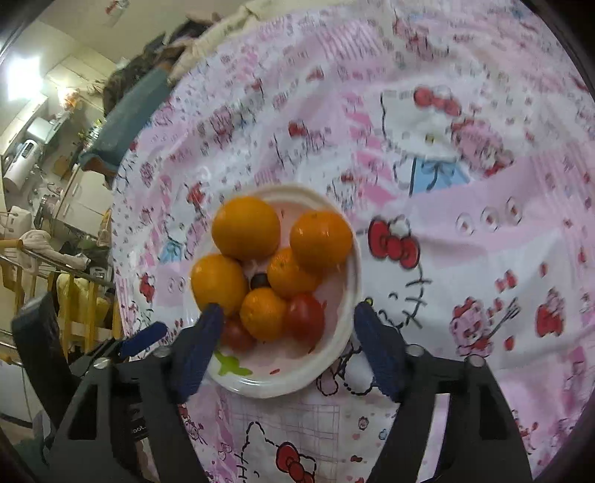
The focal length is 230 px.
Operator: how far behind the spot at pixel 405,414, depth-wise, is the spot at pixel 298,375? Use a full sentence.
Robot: From the viewpoint, the spot at pixel 298,375 is farther than the spot at pixel 405,414 by approximately 10.4 cm.
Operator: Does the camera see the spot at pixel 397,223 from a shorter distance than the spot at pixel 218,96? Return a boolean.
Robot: True
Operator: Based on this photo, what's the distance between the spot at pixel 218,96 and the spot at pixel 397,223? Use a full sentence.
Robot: The segment joining the spot at pixel 218,96 and the spot at pixel 397,223 has a length of 37.8 cm.
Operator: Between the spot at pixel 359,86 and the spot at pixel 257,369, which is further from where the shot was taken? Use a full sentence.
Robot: For the spot at pixel 257,369 versus the spot at pixel 359,86, the deeper object is the spot at pixel 359,86.
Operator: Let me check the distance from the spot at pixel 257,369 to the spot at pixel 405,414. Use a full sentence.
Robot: Taking depth into account, the spot at pixel 257,369 and the spot at pixel 405,414 are 16.2 cm apart.
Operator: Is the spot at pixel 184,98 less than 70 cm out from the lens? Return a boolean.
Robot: True
